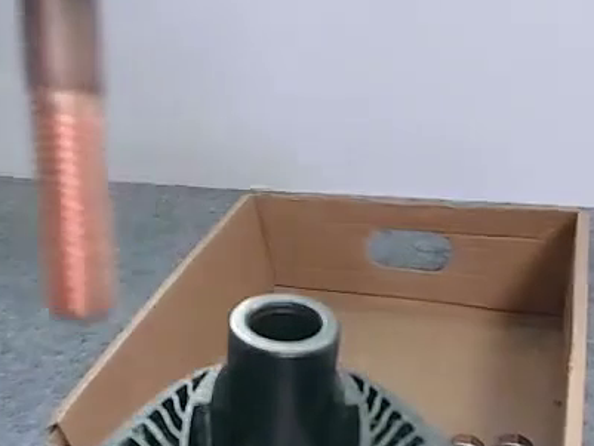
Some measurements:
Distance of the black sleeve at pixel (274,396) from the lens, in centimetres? 11.1
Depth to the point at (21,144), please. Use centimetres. 64.1
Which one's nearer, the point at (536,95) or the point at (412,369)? point at (412,369)
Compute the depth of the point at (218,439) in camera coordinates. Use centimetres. 11.7
